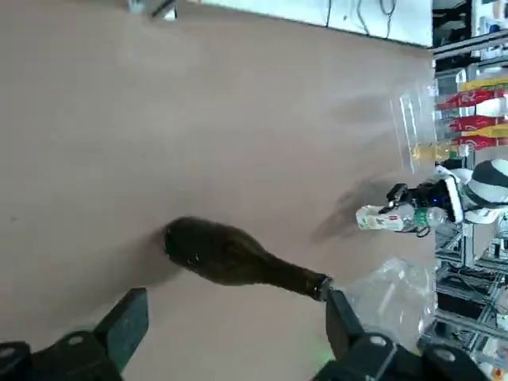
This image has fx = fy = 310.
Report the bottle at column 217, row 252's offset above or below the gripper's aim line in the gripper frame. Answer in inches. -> 2.5 down
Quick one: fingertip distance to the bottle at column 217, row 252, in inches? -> 10.9
